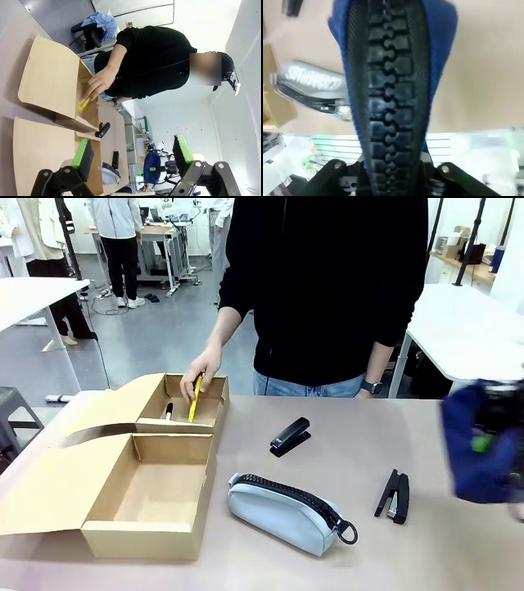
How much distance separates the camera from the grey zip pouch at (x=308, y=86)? 405 mm.
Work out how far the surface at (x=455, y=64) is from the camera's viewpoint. 331 mm.
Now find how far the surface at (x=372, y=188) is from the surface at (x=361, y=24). 71 mm.
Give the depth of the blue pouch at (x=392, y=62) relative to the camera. 58 mm.
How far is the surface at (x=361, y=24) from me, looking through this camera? 57 mm.
